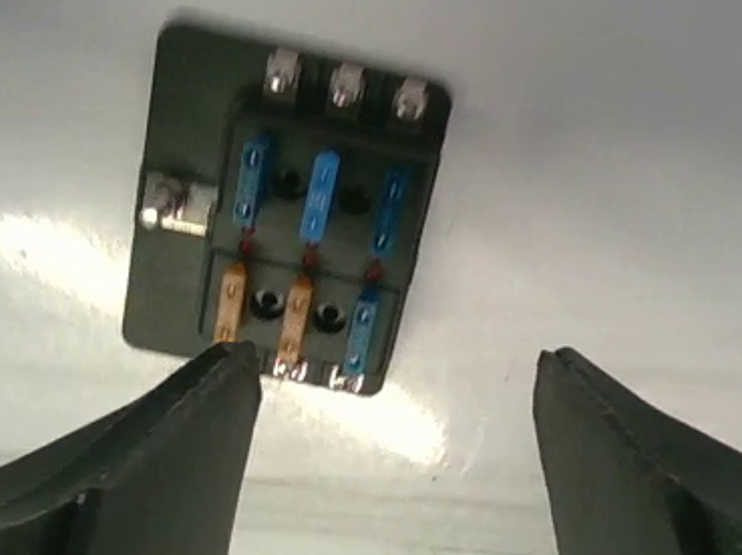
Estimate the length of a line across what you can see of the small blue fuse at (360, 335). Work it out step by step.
Physical span ≈ 2.4 cm
Opposite edges: (352, 374), (371, 285)
Span in the image = sqrt((371 - 352)^2 + (374 - 285)^2) = 91 px
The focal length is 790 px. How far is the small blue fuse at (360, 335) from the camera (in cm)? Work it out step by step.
Distance = focal length * physical span / span in the image = 790 * 2.4 / 91 = 20.8 cm
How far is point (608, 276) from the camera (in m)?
0.20
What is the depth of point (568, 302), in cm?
20.6
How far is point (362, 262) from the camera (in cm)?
19.3
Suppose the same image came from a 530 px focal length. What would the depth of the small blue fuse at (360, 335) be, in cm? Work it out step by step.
Distance = focal length * physical span / span in the image = 530 * 2.4 / 91 = 14.0 cm
